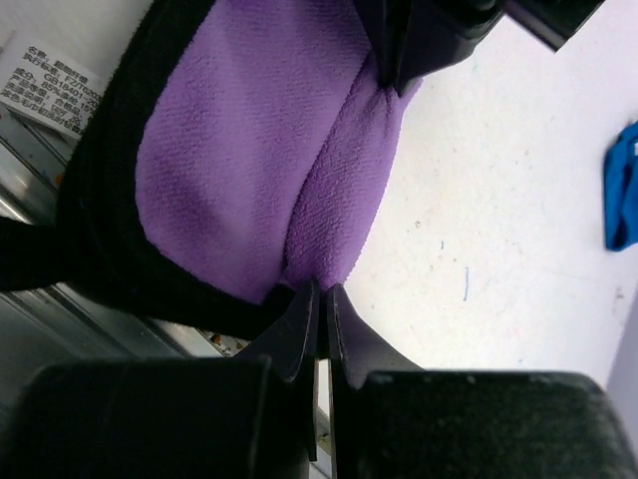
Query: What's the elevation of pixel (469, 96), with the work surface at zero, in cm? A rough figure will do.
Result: 0
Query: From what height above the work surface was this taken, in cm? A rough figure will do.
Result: 14
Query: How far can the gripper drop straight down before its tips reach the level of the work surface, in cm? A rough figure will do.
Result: 3
